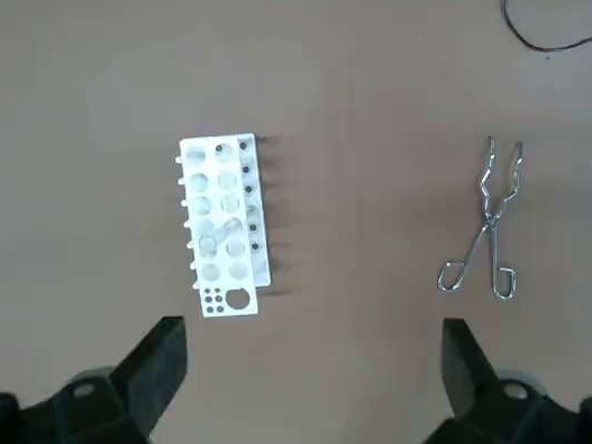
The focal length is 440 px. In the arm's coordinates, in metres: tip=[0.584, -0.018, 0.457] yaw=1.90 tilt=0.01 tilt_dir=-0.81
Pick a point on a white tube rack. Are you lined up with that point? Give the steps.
White tube rack: pixel (220, 226)
Spot straight below the gripper: (343, 175)
Gap right in the picture ~ -0.147 m
Gap up in the picture ~ -0.049 m
Picture right, in the arm's axes = (cos(yaw), sin(yaw)) = (cos(1.90), sin(1.90)) = (-0.323, 0.946)
Picture up, in the arm's axes = (-sin(yaw), cos(yaw)) = (-0.946, -0.323)
Move = gap right * picture right + gap up * picture up = -0.147 * (-0.323, 0.946) + (-0.049) * (-0.946, -0.323) = (0.094, -0.123) m
Target = tip + move = (0.584, -0.018) + (0.094, -0.123) = (0.678, -0.141) m
Distance to move = sqrt(0.094**2 + (-0.123)**2) = 0.155 m
Lined up (within 0.02 m)? 0.155 >= 0.02, so no
